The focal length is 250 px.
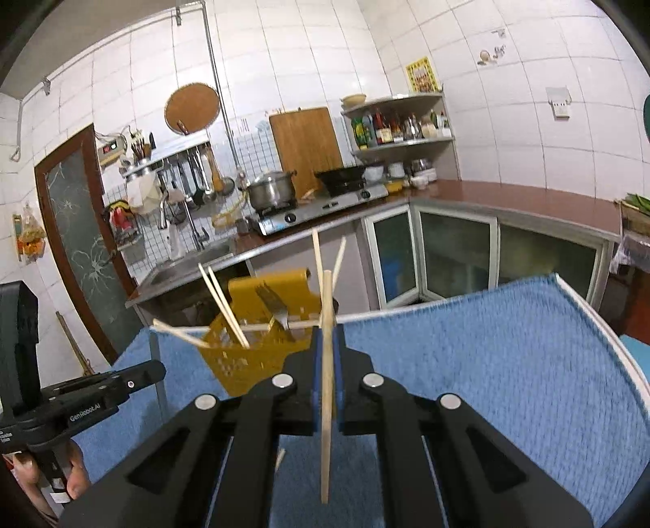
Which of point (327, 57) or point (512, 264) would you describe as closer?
point (512, 264)

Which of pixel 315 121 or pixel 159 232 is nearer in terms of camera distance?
pixel 159 232

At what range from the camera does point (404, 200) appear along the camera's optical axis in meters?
1.272

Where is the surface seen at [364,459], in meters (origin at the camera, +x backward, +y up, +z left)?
(-0.204, -0.202, -0.041)

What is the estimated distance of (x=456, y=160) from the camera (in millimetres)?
1433

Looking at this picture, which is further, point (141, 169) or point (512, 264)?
point (141, 169)

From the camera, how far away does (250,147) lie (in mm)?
1404

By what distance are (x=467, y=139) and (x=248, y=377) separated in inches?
67.85

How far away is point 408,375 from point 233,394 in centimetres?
23.1

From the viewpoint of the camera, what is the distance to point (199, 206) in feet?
4.293

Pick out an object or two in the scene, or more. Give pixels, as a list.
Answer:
- pale chopstick (326,386)

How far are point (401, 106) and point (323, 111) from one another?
0.549 meters

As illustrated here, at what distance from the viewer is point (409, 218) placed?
1318mm

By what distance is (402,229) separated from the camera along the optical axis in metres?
1.326

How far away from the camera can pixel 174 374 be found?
38.5cm

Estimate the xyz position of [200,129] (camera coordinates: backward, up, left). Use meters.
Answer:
(-1.226, 0.841, 0.762)

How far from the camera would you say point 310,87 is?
4.679 ft

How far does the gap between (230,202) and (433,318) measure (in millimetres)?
1397
